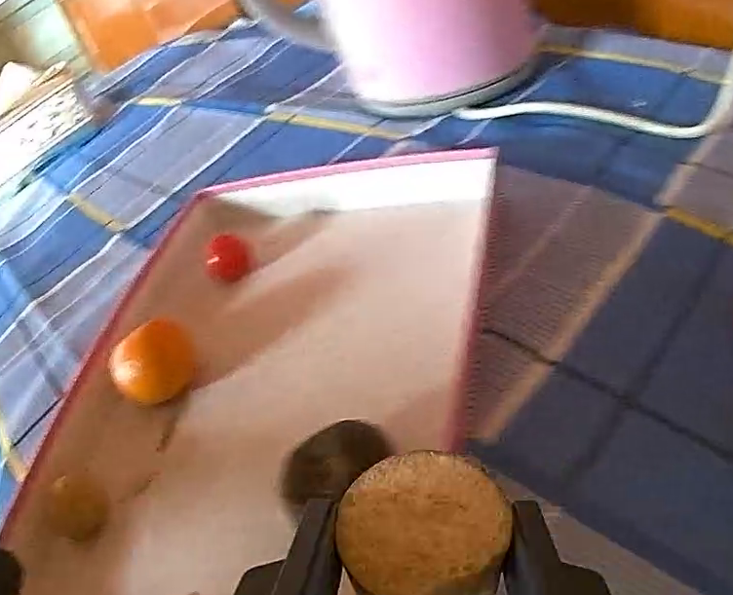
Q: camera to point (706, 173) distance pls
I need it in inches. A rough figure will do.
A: 11
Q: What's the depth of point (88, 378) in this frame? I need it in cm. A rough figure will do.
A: 28
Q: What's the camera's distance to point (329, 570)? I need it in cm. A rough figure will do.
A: 9
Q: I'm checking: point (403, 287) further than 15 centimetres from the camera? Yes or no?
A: yes
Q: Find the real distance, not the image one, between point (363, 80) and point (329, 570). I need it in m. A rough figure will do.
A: 0.38
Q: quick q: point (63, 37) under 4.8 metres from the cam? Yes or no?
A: yes
